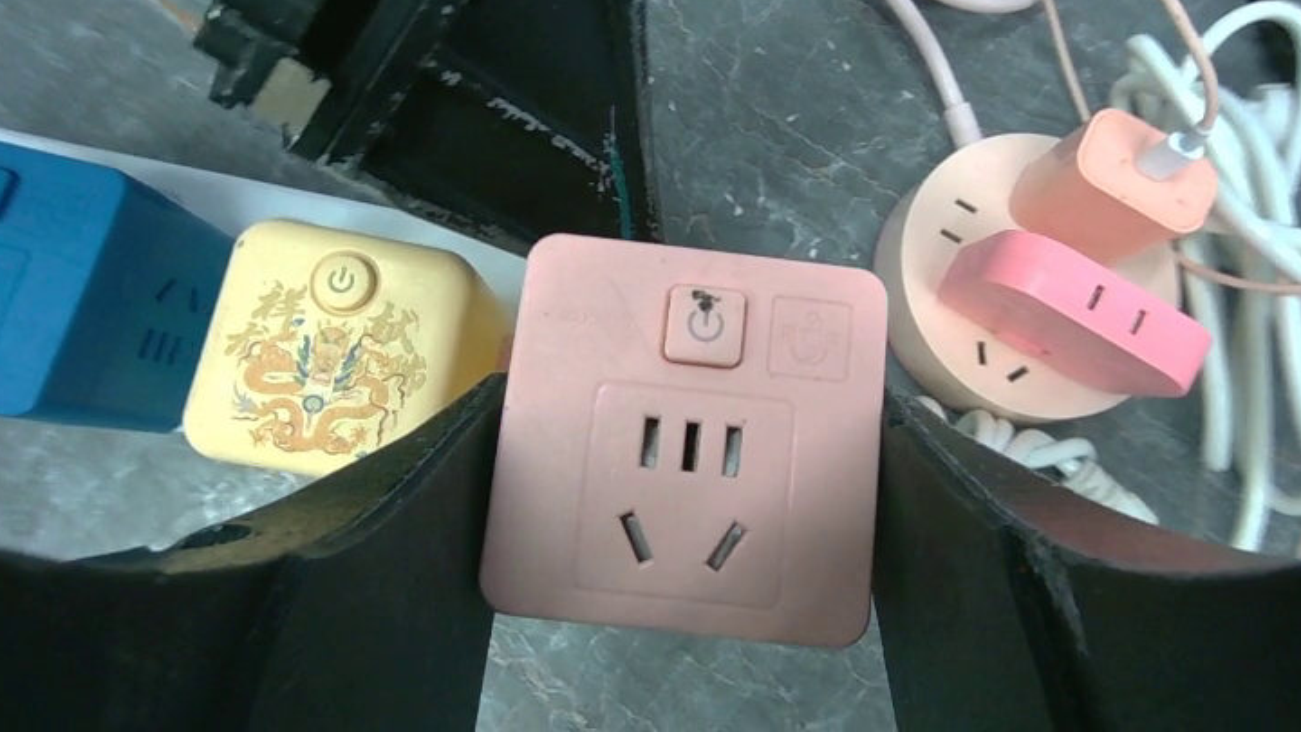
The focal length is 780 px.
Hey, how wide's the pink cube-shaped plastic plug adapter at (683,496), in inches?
roughly 2.2 in
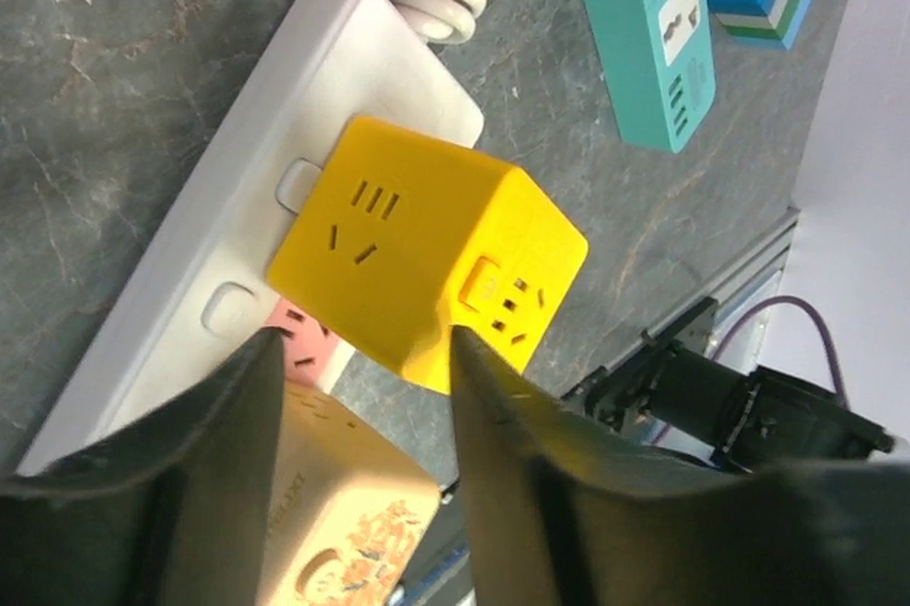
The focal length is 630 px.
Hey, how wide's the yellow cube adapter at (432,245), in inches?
roughly 2.3 in
